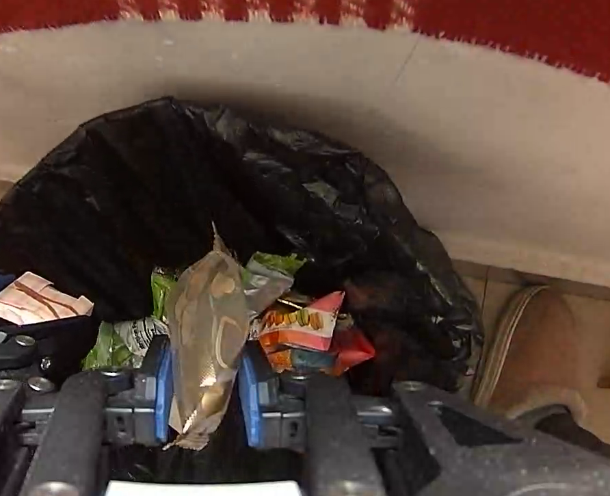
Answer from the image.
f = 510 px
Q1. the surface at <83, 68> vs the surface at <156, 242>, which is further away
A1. The surface at <156, 242>

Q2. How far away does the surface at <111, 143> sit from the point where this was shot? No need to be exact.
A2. 28 centimetres

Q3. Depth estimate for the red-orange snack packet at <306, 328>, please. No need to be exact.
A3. 36 centimetres

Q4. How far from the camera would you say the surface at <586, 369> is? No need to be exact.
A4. 57 centimetres

